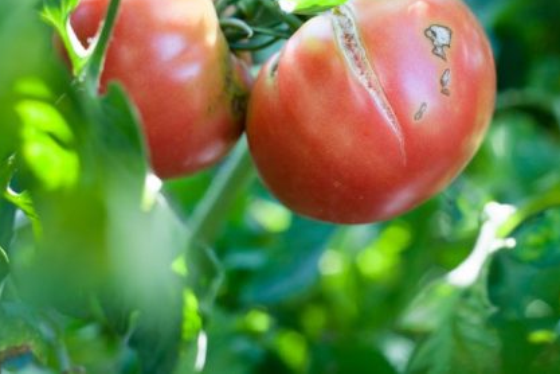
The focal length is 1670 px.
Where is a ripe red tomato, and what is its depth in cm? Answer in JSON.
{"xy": [374, 104], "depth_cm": 48.9}
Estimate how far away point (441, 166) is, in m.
0.497
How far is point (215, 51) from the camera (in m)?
0.510
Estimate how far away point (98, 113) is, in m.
0.417
